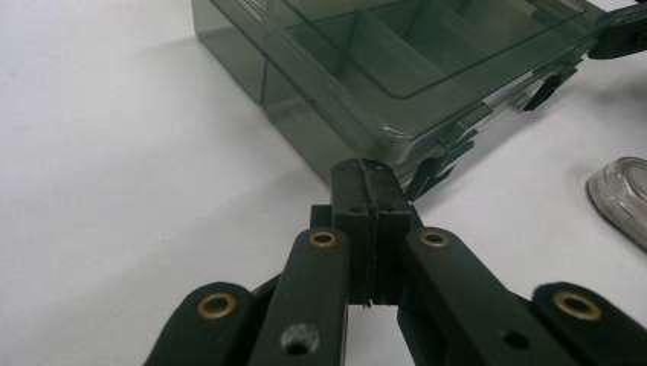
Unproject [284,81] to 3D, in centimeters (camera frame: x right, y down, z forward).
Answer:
(-1.5, -3.8, 12.5)

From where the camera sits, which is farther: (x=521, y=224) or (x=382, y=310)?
(x=521, y=224)

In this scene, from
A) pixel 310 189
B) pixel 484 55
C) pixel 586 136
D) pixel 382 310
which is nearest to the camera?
pixel 382 310

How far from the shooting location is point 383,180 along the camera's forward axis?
0.283 ft

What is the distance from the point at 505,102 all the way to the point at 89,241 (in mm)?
181

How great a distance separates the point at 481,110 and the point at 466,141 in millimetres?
13

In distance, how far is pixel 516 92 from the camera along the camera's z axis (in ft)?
0.507

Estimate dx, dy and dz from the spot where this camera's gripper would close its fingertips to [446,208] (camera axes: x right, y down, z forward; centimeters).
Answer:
(4.5, 0.9, 3.5)

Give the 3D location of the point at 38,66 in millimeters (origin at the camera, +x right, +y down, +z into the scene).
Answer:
(-120, -49, 139)

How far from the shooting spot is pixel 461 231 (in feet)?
0.466

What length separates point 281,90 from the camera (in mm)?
130

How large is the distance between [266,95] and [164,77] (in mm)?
51

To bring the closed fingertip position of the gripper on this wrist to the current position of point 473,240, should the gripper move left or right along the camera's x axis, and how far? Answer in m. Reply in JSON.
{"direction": "right", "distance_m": 0.054}

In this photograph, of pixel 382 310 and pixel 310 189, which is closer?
pixel 382 310

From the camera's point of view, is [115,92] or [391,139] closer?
[391,139]

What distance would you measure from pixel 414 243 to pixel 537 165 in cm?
14.8

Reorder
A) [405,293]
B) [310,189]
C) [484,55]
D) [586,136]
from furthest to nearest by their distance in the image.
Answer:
[586,136] → [484,55] → [310,189] → [405,293]

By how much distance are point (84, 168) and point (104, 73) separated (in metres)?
0.051

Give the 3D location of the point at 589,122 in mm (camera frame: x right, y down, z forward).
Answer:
(175, -40, 215)

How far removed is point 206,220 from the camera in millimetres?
118

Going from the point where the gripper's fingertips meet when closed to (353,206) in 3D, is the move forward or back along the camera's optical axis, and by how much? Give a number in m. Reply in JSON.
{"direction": "back", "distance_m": 0.035}

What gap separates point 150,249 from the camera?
10.9 centimetres

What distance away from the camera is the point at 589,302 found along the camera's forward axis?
0.177ft

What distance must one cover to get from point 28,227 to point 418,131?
0.125m

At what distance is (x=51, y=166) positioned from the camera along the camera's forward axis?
0.382ft

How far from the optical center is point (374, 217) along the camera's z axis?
7.5 cm

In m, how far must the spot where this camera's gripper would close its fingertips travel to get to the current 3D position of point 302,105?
0.037
